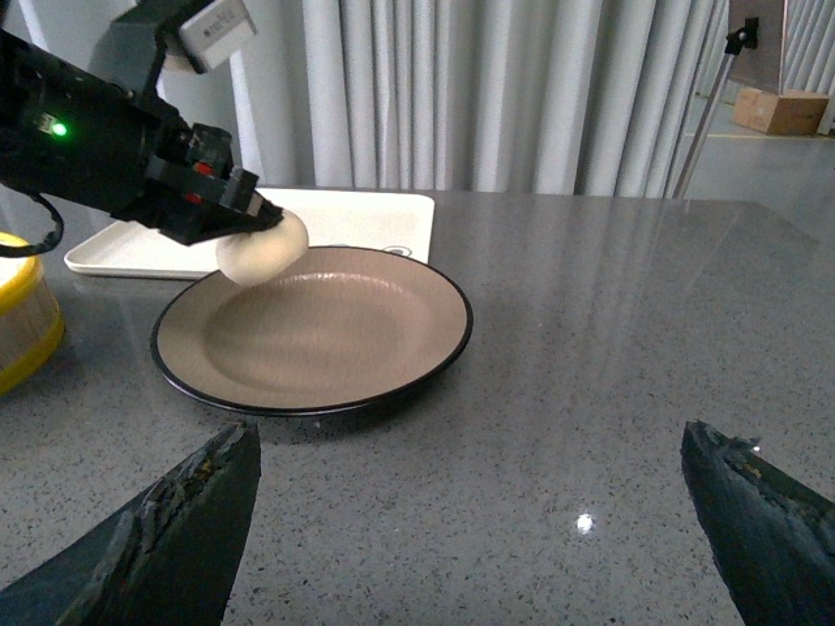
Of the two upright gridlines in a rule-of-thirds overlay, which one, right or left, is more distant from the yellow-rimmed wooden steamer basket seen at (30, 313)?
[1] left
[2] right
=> 2
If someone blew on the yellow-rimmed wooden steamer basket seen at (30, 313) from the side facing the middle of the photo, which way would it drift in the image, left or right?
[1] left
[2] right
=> 1
